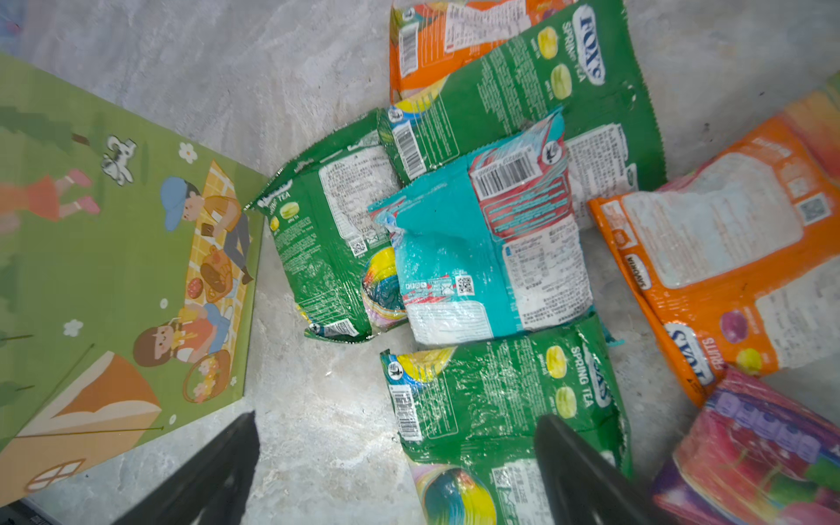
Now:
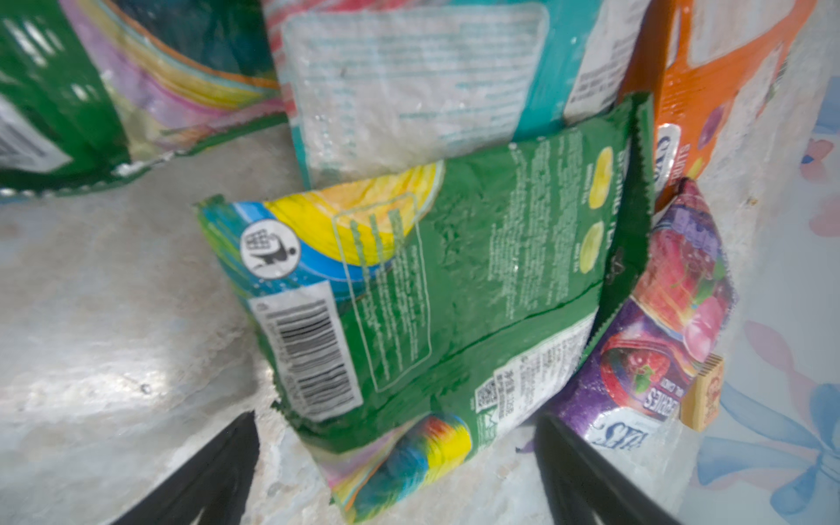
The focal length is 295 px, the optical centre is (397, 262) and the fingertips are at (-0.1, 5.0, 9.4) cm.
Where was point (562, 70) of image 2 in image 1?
[508, 315]
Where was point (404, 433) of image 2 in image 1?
[445, 470]
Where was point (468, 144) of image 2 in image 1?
[470, 340]
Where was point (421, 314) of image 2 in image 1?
[449, 409]
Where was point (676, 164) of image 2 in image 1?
[708, 352]
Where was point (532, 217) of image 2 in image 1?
[504, 376]
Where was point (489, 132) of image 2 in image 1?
[479, 336]
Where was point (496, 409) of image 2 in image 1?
[511, 492]
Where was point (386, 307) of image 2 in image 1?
[431, 400]
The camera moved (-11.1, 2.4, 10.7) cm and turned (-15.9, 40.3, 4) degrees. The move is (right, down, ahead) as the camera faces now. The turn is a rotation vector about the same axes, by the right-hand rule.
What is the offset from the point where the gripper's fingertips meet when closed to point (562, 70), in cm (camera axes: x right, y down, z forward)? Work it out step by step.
In image 1: (508, 315)
Lens distortion: small
Corrected for the turn = (508, 315) rotated by (15.9, -40.3, -4) degrees = (291, 229)
Shift in x = 291 - 562 = -271 px
Pixels from centre = 291 - 397 = -106 px
Depth = (focal length * move right - pixels from centre * move ahead) / shift = (295 * (-11.1) - (-106) * 10.7) / (-271) = (-3274.5 - (-1134.2)) / (-271) = -2140.3 / (-271) = 7.9 cm
Right of the camera: about 4.5 cm
Down from the camera: about -4.8 cm
Offset = (right, down, depth) - fingertips = (4.5, -4.8, 7.9) - (-0.1, 5.0, 9.4) = (4.6, -9.8, -1.5) cm
Between the fingers? no
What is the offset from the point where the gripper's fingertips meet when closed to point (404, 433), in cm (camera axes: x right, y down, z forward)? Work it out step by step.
In image 1: (445, 470)
Lens distortion: small
Corrected for the turn = (445, 470) rotated by (15.9, -40.3, -4) degrees = (240, 384)
Shift in x = 240 - 404 = -164 px
Pixels from centre = 240 - 397 = -157 px
Depth = (focal length * move right - pixels from centre * move ahead) / shift = (295 * (-11.1) - (-157) * 10.7) / (-164) = (-3274.5 - (-1679.9)) / (-164) = -1594.6 / (-164) = 9.7 cm
Right of the camera: about 0.2 cm
Down from the camera: about 5.3 cm
Offset = (right, down, depth) - fingertips = (0.2, 5.3, 9.7) - (-0.1, 5.0, 9.4) = (0.3, 0.3, 0.3) cm
Between the fingers? yes
